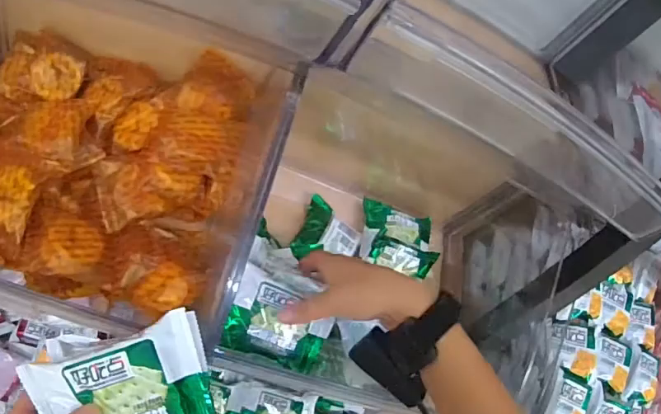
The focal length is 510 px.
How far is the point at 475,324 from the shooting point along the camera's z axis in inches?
23.95

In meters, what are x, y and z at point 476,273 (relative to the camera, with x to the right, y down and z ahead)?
(0.193, 0.080, 0.642)

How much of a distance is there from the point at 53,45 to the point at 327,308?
0.353 meters

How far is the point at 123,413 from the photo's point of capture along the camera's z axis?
0.780 feet

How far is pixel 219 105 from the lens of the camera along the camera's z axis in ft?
1.561

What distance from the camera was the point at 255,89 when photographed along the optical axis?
479mm

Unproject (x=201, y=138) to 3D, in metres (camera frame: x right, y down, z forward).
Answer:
(-0.112, -0.062, 0.440)

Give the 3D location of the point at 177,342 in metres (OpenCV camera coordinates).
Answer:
(-0.086, 0.077, 0.273)

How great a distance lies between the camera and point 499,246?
24.09 inches

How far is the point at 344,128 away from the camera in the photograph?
0.622 m

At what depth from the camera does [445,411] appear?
0.341m

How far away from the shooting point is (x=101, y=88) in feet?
1.500

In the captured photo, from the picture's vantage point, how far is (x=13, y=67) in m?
0.415

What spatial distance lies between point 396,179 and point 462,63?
0.354 meters
